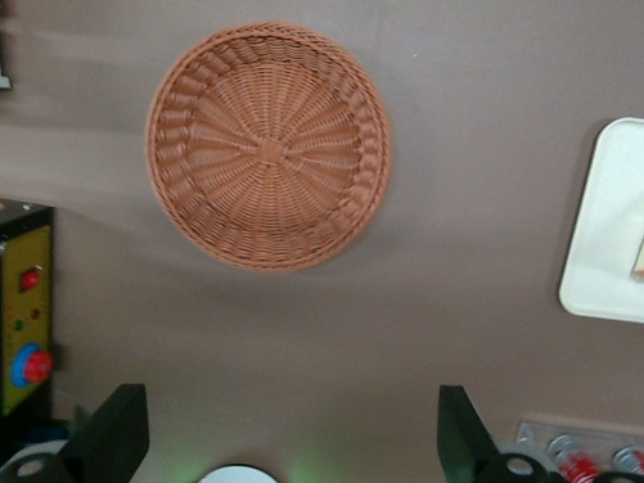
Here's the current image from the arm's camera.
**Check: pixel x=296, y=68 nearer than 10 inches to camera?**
no

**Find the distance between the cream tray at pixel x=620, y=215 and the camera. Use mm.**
about 641 millimeters

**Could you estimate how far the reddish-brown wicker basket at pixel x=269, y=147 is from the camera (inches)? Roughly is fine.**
about 25 inches

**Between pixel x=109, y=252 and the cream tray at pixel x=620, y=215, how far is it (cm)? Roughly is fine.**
about 69 centimeters

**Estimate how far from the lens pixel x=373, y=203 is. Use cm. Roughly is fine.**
about 60 centimeters

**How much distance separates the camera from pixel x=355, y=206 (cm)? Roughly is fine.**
about 62 centimeters

